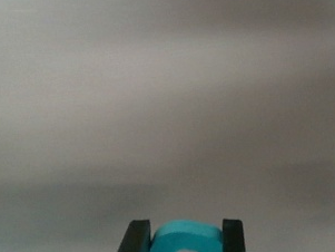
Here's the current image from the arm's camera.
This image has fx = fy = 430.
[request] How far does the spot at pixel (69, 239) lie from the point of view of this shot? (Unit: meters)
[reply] approximately 0.227 m
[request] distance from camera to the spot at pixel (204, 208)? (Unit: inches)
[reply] approximately 8.2 in
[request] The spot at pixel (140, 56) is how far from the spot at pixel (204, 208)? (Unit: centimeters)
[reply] approximately 7.8 cm
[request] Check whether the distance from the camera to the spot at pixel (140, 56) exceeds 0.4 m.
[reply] no
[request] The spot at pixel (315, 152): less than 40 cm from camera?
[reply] yes
